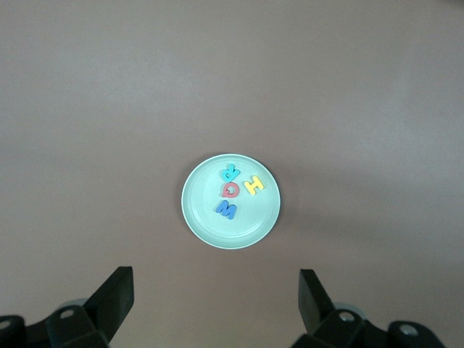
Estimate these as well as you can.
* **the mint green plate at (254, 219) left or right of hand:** right
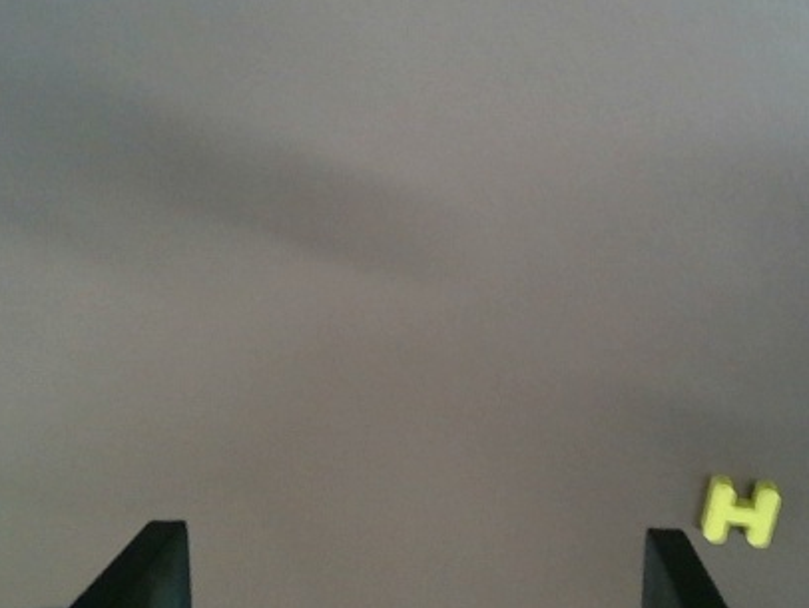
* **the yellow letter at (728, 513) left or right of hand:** right
